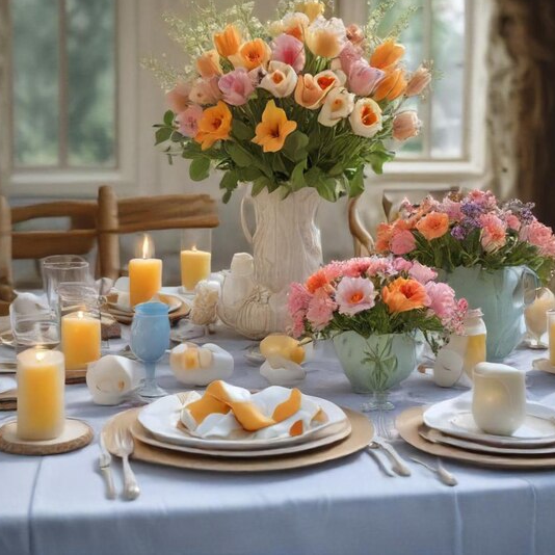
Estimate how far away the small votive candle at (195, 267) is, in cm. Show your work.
Edges: (194, 248), (193, 290)
Actual size parallel to the image plane: about 9.0 cm
Size in the image = sqrt((194 - 193)^2 + (290 - 248)^2) = 42 px
Focal length: about 1000 px
Depth = focal length * actual size / size in the image = 1000 * 9.0 / 42 = 214.3 cm
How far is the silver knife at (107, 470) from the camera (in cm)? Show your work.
Edges: (101, 432), (109, 499)
Actual size parallel to the image plane: about 7.5 cm
Size in the image = sqrt((109 - 101)^2 + (499 - 432)^2) = 67 px
Depth = focal length * actual size / size in the image = 1000 * 7.5 / 67 = 111.9 cm
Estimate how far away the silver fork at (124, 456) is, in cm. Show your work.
Edges: (122, 428), (132, 500)
Actual size parallel to the image plane: about 8.3 cm
Size in the image = sqrt((132 - 122)^2 + (500 - 428)^2) = 73 px
Depth = focal length * actual size / size in the image = 1000 * 8.3 / 73 = 113.7 cm
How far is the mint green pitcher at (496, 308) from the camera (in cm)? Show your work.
Edges: (439, 278), (538, 279)
Actual size parallel to the image plane: about 16.0 cm
Size in the image = sqrt((538 - 439)^2 + (279 - 278)^2) = 99 px
Depth = focal length * actual size / size in the image = 1000 * 16.0 / 99 = 161.6 cm
